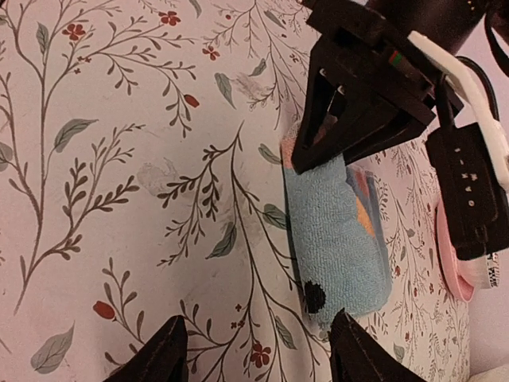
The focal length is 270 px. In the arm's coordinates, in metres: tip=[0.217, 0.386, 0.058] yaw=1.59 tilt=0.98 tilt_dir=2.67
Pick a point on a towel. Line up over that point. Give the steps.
Towel: at (336, 235)
Going straight down, the gripper lands at: (206, 318)
Offset right in the image ≈ 0.059 m
Offset up in the image ≈ 0.043 m
Image right, in the arm's axes = (cos(yaw), sin(yaw)) = (cos(1.59), sin(1.59)) = (-0.019, 1.000)
Image up, in the arm's axes = (-sin(yaw), cos(yaw)) = (-1.000, -0.019)
Move = offset right · image right + offset up · image up = 0.059 · (-0.019, 1.000) + 0.043 · (-1.000, -0.019) = (-0.044, 0.058) m
Target = tip + move = (0.217, 0.386) + (-0.044, 0.058) = (0.173, 0.444) m
Distance to move = √((-0.044)² + 0.058²) = 0.073 m
Lined up already (within 0.02 m)? 0.073 ≥ 0.02, so no
